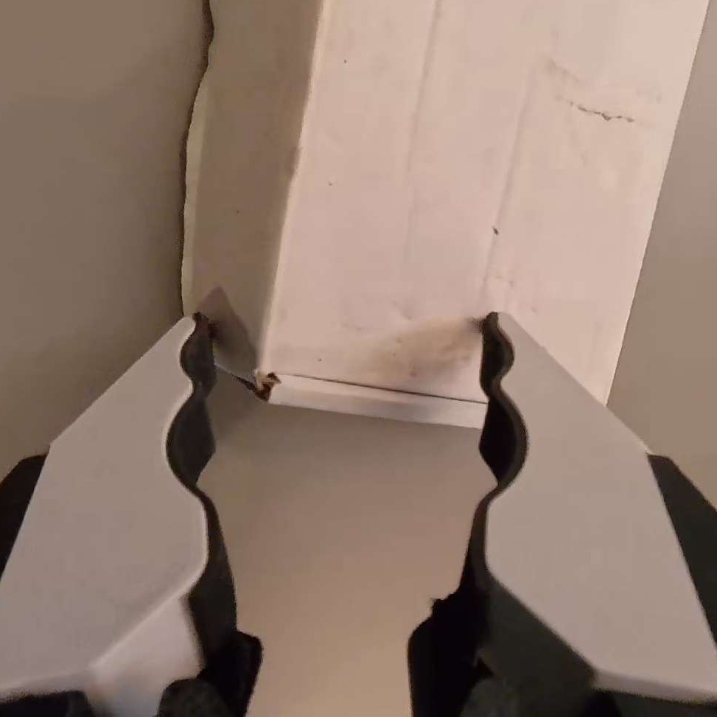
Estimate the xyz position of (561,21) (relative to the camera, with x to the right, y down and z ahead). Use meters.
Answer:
(0.048, -0.080, 0.144)

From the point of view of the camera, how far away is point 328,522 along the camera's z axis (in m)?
0.20

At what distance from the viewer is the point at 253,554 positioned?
19.1 centimetres

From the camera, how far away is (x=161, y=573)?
70mm

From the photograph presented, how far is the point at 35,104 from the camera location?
146mm

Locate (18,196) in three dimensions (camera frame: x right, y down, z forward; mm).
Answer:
(-85, -40, 147)

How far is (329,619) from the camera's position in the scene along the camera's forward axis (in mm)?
207

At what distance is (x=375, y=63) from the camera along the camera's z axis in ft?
0.41

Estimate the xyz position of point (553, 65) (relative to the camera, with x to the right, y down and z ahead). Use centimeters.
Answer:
(4.7, -7.0, 14.5)

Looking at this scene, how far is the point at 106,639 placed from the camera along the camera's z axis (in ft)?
0.21

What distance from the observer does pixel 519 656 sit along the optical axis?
0.07m

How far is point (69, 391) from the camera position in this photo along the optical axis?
0.524ft
